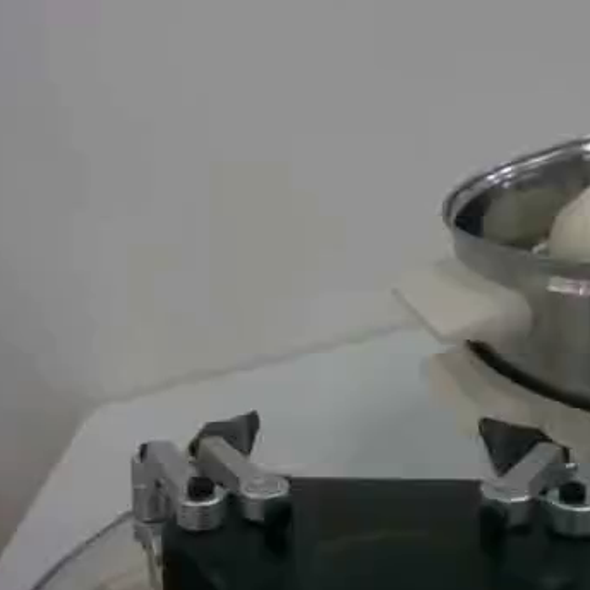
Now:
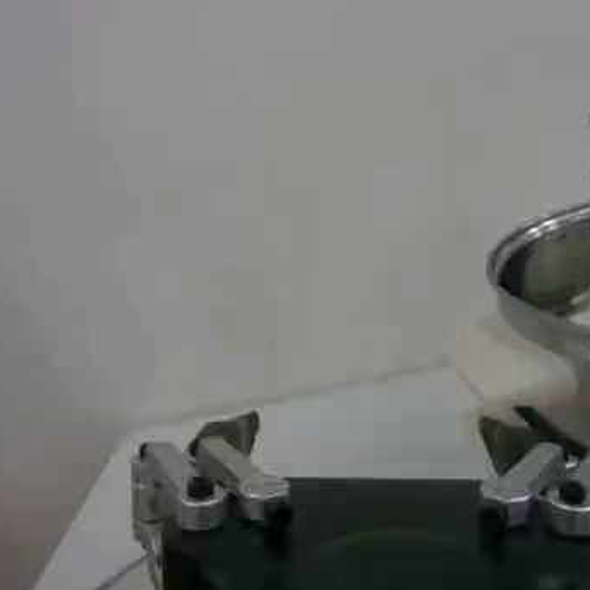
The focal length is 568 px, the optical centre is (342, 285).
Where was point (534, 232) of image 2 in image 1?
[492, 179]
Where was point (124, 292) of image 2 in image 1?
[78, 264]
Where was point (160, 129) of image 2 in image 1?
[107, 91]
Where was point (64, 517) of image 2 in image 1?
[28, 499]
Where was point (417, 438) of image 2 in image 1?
[384, 398]
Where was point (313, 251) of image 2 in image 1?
[272, 215]
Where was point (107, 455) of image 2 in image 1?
[69, 433]
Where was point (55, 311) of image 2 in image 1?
[6, 286]
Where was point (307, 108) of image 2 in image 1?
[261, 66]
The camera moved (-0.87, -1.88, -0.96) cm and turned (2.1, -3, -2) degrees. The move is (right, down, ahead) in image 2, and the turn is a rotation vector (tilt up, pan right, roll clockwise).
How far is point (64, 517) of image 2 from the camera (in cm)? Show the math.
Match in image 1: (28, 499)
Lens distortion: small
Corrected for the turn = (28, 499) rotated by (-2.1, 3, 2) degrees = (54, 506)
Disparity in y = 506 - 517 = -11 px
Pixels from centre = 506 - 285 = 221 px
Depth = (focal length * move down - pixels from centre * move ahead) / disparity = (568 * (-1.88) - 221 * (-0.96)) / (-11) = (-1067.84 - (-212.16)) / (-11) = -855.68 / (-11) = 77.8 cm
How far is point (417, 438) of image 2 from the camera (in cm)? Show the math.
Match in image 1: (384, 398)
Lens distortion: small
Corrected for the turn = (384, 398) rotated by (-2.1, 3, 2) degrees = (410, 422)
Disparity in y = 422 - 438 = -16 px
Pixels from centre = 422 - 285 = 137 px
Depth = (focal length * move down - pixels from centre * move ahead) / disparity = (568 * (-1.88) - 137 * (-0.96)) / (-16) = (-1067.84 - (-131.52)) / (-16) = -936.32 / (-16) = 58.5 cm
